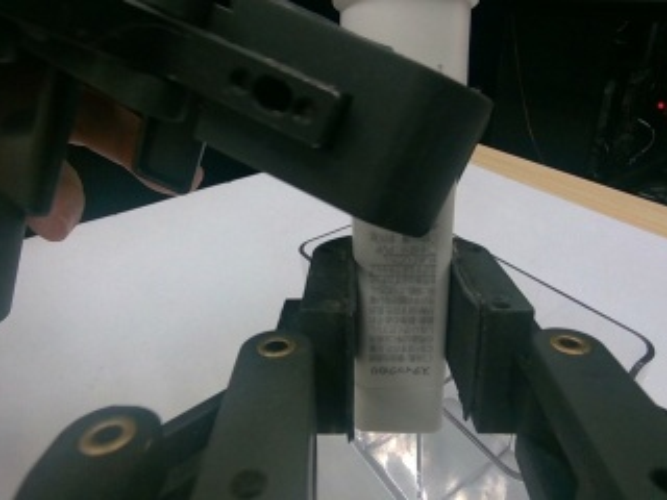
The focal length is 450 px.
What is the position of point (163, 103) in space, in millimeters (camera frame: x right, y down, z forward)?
(-24, -21, 66)

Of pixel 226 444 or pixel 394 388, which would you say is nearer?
pixel 226 444

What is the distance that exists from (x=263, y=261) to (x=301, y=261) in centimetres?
3.3

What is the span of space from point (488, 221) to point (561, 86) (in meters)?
1.379

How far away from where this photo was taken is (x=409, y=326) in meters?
0.089

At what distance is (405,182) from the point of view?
0.198 ft

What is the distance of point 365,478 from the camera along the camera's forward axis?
21.7cm

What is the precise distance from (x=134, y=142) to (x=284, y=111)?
0.318 feet

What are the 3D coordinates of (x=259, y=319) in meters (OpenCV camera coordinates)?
(-0.052, 0.050, 0.326)

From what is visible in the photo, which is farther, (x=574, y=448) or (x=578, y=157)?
(x=578, y=157)

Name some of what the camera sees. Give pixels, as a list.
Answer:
- clear plastic tray [584, 313]

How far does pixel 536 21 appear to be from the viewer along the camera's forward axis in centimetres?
147.0

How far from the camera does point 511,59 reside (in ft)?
5.035

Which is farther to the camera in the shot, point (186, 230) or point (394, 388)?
point (186, 230)

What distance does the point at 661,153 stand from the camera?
1518 mm

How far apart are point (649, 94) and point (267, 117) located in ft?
6.049

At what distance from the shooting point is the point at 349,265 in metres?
0.086

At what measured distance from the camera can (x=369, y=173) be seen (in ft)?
0.198
